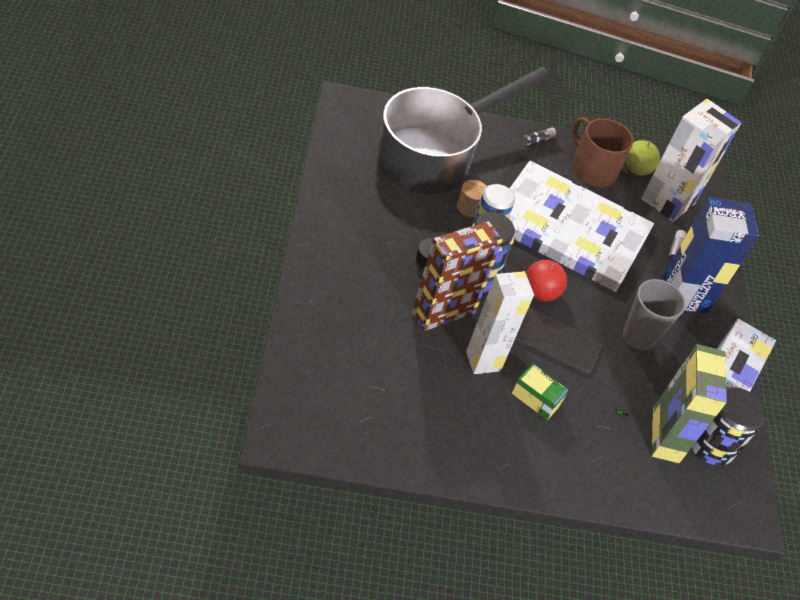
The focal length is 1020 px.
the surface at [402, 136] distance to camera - 185 centimetres
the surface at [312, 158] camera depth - 178 centimetres
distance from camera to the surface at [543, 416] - 153 centimetres
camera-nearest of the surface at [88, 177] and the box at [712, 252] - the box at [712, 252]
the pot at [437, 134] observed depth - 187 centimetres
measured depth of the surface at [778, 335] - 269 centimetres
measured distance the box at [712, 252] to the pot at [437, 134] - 55 centimetres
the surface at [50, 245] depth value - 248 centimetres
